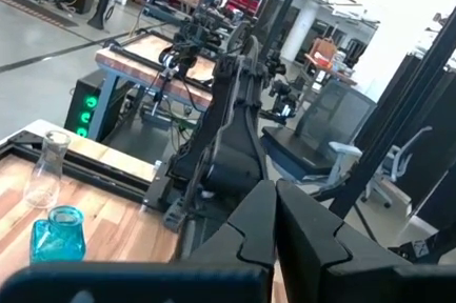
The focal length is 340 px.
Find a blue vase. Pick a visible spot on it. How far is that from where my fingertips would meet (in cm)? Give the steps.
Where the fingertips would meet: pixel (278, 196), depth ≈ 11.0 cm
Blue vase: pixel (58, 238), depth ≈ 48.3 cm
Ahead = object depth - fingertip depth = 48.3 - 11.0 = 37.3 cm
Right of the fingertips ≈ -27.9 cm
Down from the fingertips ≈ 12.6 cm
Distance = √(ahead² + right² + down²) = √(37.3² + (-27.9)² + 12.6²) = 48.3 cm
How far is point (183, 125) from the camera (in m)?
2.949
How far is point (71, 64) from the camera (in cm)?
381.1
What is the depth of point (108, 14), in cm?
530.6
